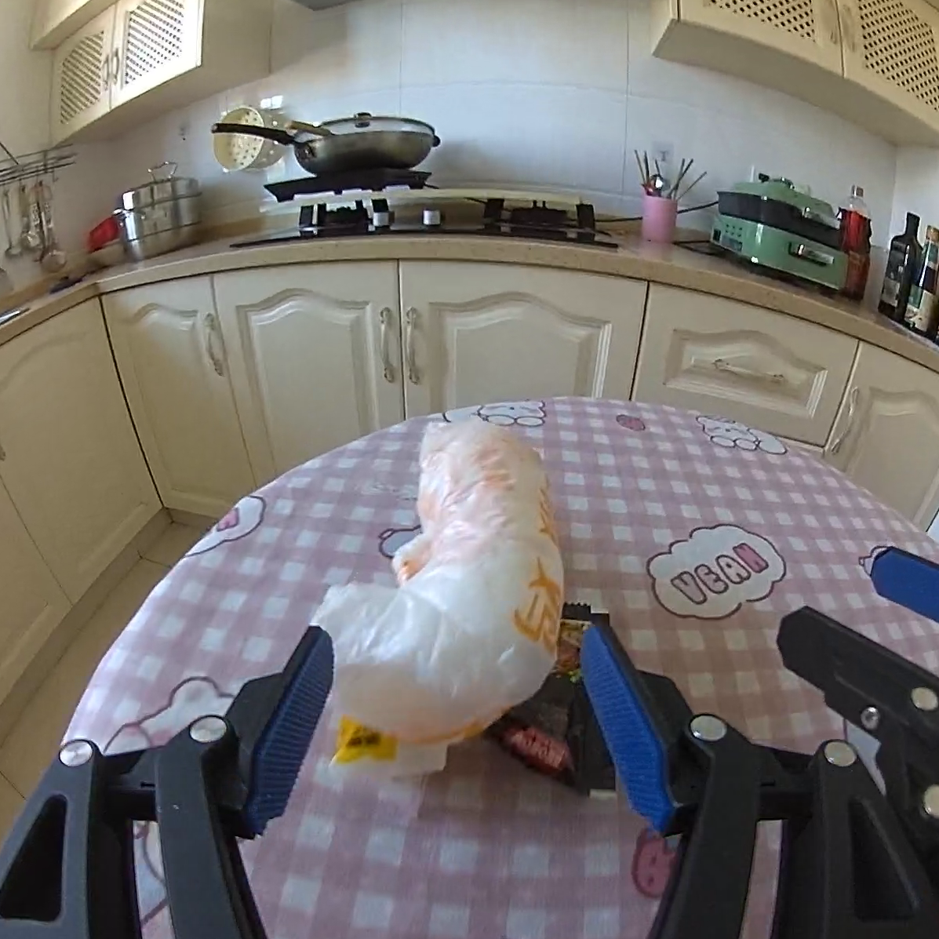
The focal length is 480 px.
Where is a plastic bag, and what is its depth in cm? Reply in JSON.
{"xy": [431, 656], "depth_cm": 11.9}
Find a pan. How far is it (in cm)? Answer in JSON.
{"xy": [348, 143], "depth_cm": 76.7}
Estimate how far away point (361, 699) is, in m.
0.119
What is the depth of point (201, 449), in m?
1.096
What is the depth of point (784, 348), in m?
0.632
